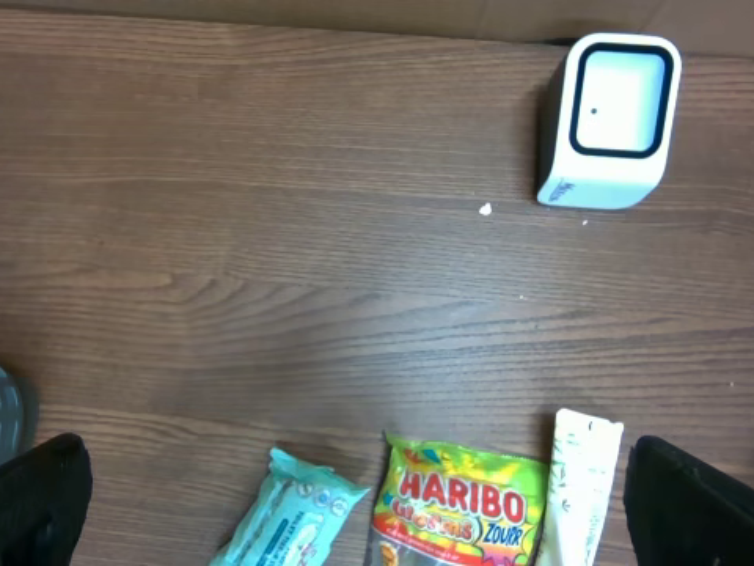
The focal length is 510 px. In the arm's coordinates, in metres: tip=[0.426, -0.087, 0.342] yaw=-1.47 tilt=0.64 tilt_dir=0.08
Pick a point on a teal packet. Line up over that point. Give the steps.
Teal packet: pixel (308, 497)
Where the gripper would land: (343, 398)
Gap right in the image ≈ -0.027 m
Gap up in the image ≈ -0.074 m
Image right, in the arm's axes = (cos(yaw), sin(yaw)) = (cos(-1.47), sin(-1.47)) = (0.101, -0.995)
Image up, in the arm's axes = (-sin(yaw), cos(yaw)) = (0.995, 0.101)
Move = gap right × image right + gap up × image up = -0.027 × (0.101, -0.995) + (-0.074) × (0.995, 0.101) = (-0.076, 0.019) m
Target = tip + move = (0.426, -0.087) + (-0.076, 0.019) = (0.350, -0.068) m
Length of the move = √((-0.076)² + 0.019²) = 0.078 m
Lined up to begin with (within 0.02 m)? 0.078 ≥ 0.02, so no
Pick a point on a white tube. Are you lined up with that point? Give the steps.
White tube: pixel (588, 434)
Where the gripper would land: (343, 398)
Gap right in the image ≈ 0.193 m
Gap up in the image ≈ -0.027 m
Image right, in the arm's axes = (cos(yaw), sin(yaw)) = (cos(-1.47), sin(-1.47)) = (0.101, -0.995)
Image up, in the arm's axes = (-sin(yaw), cos(yaw)) = (0.995, 0.101)
Move = gap right × image right + gap up × image up = 0.193 × (0.101, -0.995) + (-0.027) × (0.995, 0.101) = (-0.007, -0.195) m
Target = tip + move = (0.426, -0.087) + (-0.007, -0.195) = (0.419, -0.282) m
Length of the move = √((-0.007)² + (-0.195)²) = 0.195 m
Lined up (within 0.02 m)? 0.195 ≥ 0.02, so no
